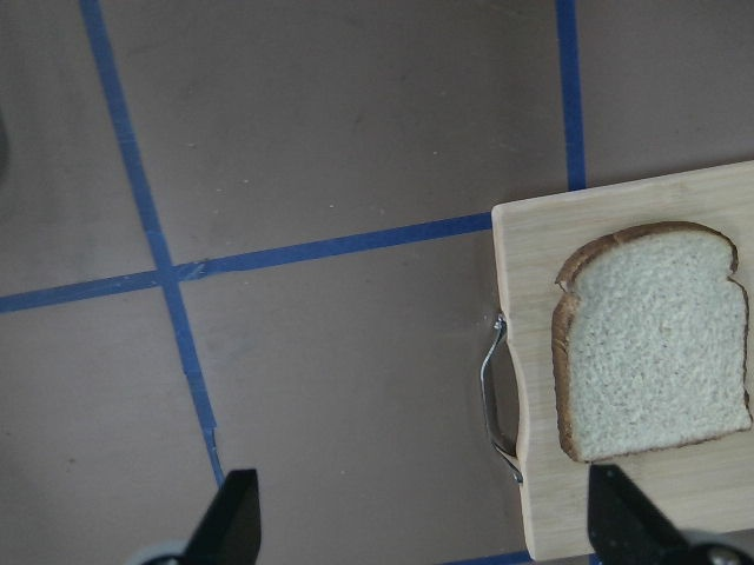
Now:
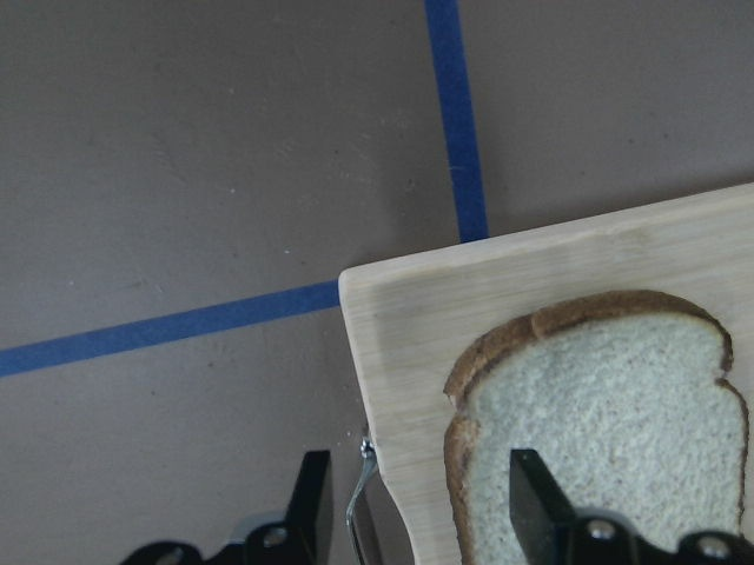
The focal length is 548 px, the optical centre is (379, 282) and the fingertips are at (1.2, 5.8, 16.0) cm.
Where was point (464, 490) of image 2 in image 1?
[567, 343]
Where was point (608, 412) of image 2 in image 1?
[659, 295]
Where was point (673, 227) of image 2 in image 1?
[702, 182]
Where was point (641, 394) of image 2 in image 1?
[680, 285]
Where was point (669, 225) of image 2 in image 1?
[700, 181]
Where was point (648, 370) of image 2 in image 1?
[685, 268]
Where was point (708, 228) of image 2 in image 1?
[723, 184]
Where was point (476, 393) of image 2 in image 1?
[579, 277]
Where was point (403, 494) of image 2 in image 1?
[521, 354]
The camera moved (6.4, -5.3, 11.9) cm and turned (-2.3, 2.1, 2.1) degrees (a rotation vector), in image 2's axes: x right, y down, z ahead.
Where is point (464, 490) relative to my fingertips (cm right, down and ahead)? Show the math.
Match in image 1: (567, 343)
Lens distortion: small
Corrected for the turn = (567, 343) rotated by (2.3, -2.1, -2.1) degrees = (546, 314)
Shift in y = 314 - 490 = -176 px
Pixels from centre = 314 - 282 = 32 px
Depth = (focal length * move down - pixels from centre * move ahead) / shift = (548 * (-5.3) - 32 * 11.9) / (-176) = (-2904.4 - 380.8) / (-176) = -3285.2 / (-176) = 18.7 cm
Right of the camera = (x - centre x) * depth / focal length = (464 - 379) * 18.7 / 548 = 2.9 cm
Down from the camera = (y - centre y) * depth / focal length = (490 - 282) * 18.7 / 548 = 7.1 cm
From the fingertips = (right, down, depth) - fingertips = (2.9, 7.1, 18.7) - (1.2, 5.8, 16.0) = (1.7, 1.3, 2.7) cm
Between the fingers? no
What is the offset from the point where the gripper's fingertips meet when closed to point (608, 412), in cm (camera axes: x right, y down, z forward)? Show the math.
Match in image 1: (659, 295)
Lens distortion: small
Corrected for the turn = (659, 295) rotated by (2.3, -2.1, -2.1) degrees = (634, 263)
Shift in y = 263 - 412 = -149 px
Pixels from centre = 263 - 282 = -19 px
Depth = (focal length * move down - pixels from centre * move ahead) / shift = (548 * (-5.3) - (-19) * 11.9) / (-149) = (-2904.4 - (-226.1)) / (-149) = -2678.3 / (-149) = 18.0 cm
Right of the camera = (x - centre x) * depth / focal length = (608 - 379) * 18.0 / 548 = 7.5 cm
Down from the camera = (y - centre y) * depth / focal length = (412 - 282) * 18.0 / 548 = 4.3 cm
From the fingertips = (right, down, depth) - fingertips = (7.5, 4.3, 18.0) - (1.2, 5.8, 16.0) = (6.3, -1.5, 2.0) cm
Between the fingers? no
